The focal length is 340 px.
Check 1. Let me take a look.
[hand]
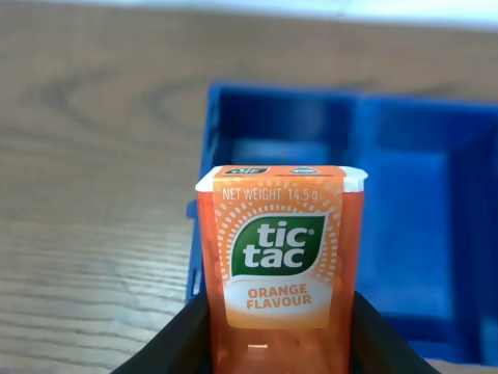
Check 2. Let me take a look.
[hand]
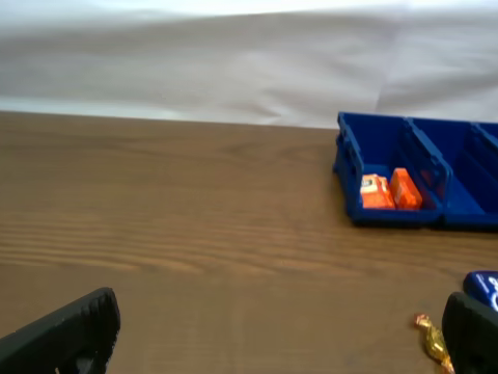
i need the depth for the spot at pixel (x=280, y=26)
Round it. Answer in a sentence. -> The distance from the camera to the spot at pixel (x=280, y=26) is 21 in.
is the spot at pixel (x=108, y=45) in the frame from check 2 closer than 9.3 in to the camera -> no
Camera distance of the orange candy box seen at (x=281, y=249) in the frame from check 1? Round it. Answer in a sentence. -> In camera coordinates, the orange candy box seen at (x=281, y=249) in the frame from check 1 has a depth of 3 in.
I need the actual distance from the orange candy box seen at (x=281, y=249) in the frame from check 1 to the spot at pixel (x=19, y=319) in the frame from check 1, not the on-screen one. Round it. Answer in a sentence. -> The actual distance between the orange candy box seen at (x=281, y=249) in the frame from check 1 and the spot at pixel (x=19, y=319) in the frame from check 1 is close to 11 in.
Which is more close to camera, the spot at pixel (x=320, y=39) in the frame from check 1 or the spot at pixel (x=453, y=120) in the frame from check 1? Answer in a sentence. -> Comparing the spot at pixel (x=320, y=39) in the frame from check 1 and the spot at pixel (x=453, y=120) in the frame from check 1, the smaller distance from the camera belongs to the spot at pixel (x=453, y=120) in the frame from check 1.
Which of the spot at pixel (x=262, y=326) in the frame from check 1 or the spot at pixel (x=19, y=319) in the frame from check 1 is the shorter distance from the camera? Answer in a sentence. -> When the spot at pixel (x=262, y=326) in the frame from check 1 and the spot at pixel (x=19, y=319) in the frame from check 1 are compared by distance to the camera, the closer is the spot at pixel (x=262, y=326) in the frame from check 1.
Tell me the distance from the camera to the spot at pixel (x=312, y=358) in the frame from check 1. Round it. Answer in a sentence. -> The spot at pixel (x=312, y=358) in the frame from check 1 has a depth from the camera of 3 in.
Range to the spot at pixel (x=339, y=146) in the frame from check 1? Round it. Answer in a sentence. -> From where the picture was taken, the spot at pixel (x=339, y=146) in the frame from check 1 is about 11 in away.
